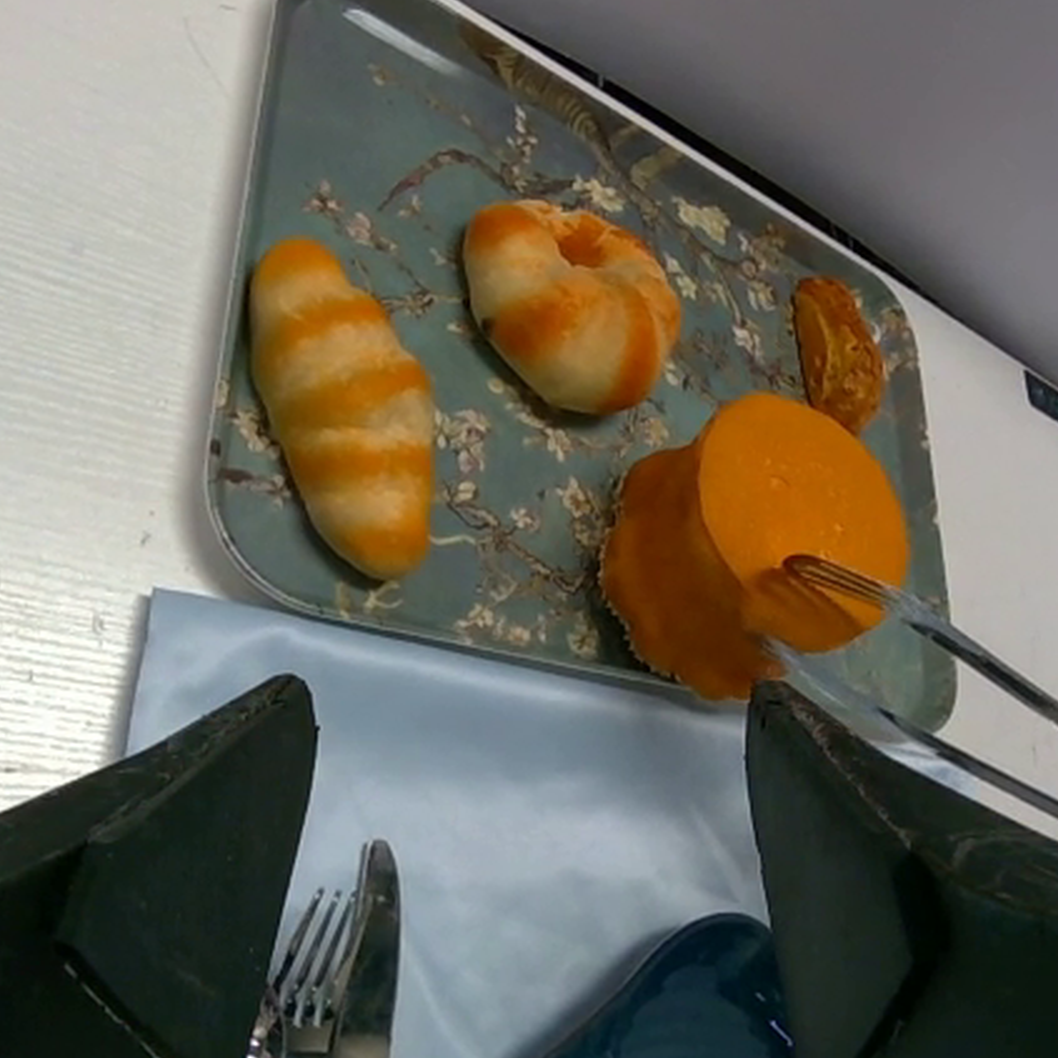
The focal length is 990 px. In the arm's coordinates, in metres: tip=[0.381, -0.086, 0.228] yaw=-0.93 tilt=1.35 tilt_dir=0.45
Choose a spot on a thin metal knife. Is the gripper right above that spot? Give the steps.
Thin metal knife: pixel (361, 1054)
Spot straight below the gripper: (123, 847)
Error right in the image ≈ 0.085 m
Error up in the image ≈ -0.060 m
Image right, in the arm's axes = (cos(yaw), sin(yaw)) = (cos(-0.93), sin(-0.93)) = (0.598, -0.802)
Image up, in the arm's axes = (-sin(yaw), cos(yaw)) = (0.802, 0.598)
Move = error right × image right + error up × image up = 0.085 × (0.598, -0.802) + (-0.060) × (0.802, 0.598) = (0.003, -0.104) m
New position = tip + move = (0.381, -0.086) + (0.003, -0.104) = (0.384, -0.190) m
Distance to move = √(0.003² + (-0.104)²) = 0.104 m
Lined up (within 0.02 m)? 0.104 ≥ 0.02, so no
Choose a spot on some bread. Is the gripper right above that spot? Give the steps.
Bread: pixel (571, 298)
Spot straight below the gripper: (123, 847)
Error right in the image ≈ 0.125 m
Error up in the image ≈ 0.231 m
Image right, in the arm's axes = (cos(yaw), sin(yaw)) = (cos(-0.93), sin(-0.93)) = (0.598, -0.802)
Image up, in the arm's axes = (-sin(yaw), cos(yaw)) = (0.802, 0.598)
Move = error right × image right + error up × image up = 0.125 × (0.598, -0.802) + 0.231 × (0.802, 0.598) = (0.260, 0.038) m
New position = tip + move = (0.381, -0.086) + (0.260, 0.038) = (0.641, -0.048) m
Distance to move = √(0.260² + 0.038²) = 0.263 m
Lined up (within 0.02 m)? 0.263 ≥ 0.02, so no
